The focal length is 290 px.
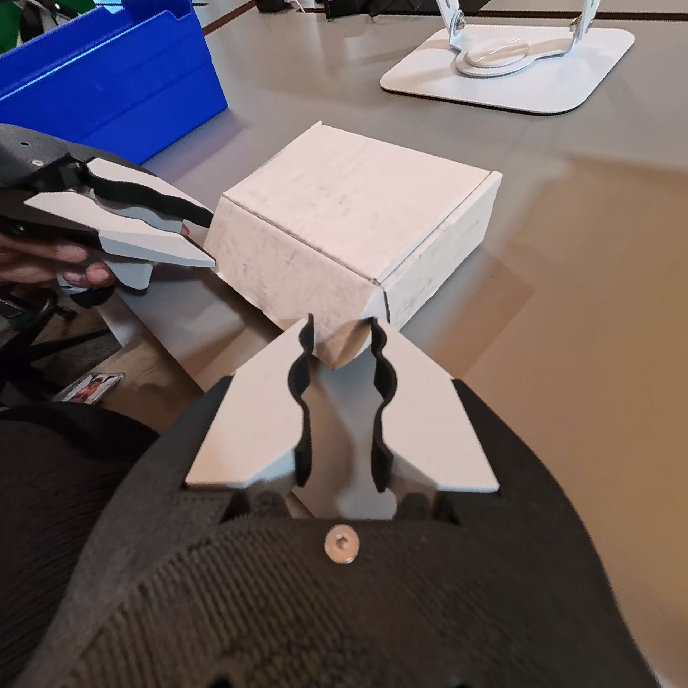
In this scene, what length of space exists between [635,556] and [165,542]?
6.98 inches

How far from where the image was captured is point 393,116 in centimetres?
32.0

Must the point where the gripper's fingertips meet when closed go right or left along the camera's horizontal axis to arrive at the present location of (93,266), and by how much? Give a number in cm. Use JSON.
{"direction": "left", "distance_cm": 19.1}

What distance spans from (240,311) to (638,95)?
0.40 meters

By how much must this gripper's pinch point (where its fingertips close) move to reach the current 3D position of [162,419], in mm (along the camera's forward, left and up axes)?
(134, 181, -89)

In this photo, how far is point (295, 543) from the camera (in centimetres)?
5.0

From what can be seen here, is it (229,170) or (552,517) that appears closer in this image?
(552,517)

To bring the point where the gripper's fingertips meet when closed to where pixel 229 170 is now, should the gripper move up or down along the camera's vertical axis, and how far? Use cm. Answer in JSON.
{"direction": "up", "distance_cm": 18.6}

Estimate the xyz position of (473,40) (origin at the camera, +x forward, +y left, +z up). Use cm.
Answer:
(35.3, -15.9, 37.1)

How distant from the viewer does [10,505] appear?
0.16 metres

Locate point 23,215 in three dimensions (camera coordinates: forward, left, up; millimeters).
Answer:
(162, 179, 72)

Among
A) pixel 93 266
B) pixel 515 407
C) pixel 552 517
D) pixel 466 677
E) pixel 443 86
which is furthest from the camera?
pixel 443 86

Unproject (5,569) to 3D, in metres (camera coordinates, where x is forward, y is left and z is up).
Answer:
(0.147, 0.172, -0.115)

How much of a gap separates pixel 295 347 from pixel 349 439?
83 millimetres

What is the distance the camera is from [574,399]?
6.05 inches

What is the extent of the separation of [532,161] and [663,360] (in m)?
0.19

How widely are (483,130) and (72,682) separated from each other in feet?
1.27

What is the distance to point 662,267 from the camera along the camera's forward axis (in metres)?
0.18

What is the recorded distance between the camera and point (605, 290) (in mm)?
179

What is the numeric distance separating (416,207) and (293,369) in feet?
0.40

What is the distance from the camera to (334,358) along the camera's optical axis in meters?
0.16

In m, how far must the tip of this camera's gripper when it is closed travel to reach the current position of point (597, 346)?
0.14

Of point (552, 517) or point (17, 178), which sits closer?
point (552, 517)

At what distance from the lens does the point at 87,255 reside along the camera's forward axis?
0.681ft

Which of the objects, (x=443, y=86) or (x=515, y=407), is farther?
(x=443, y=86)

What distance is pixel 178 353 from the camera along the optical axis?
22.1 cm

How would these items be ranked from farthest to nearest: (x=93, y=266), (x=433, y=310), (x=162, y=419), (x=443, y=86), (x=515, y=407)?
(x=443, y=86), (x=162, y=419), (x=93, y=266), (x=433, y=310), (x=515, y=407)
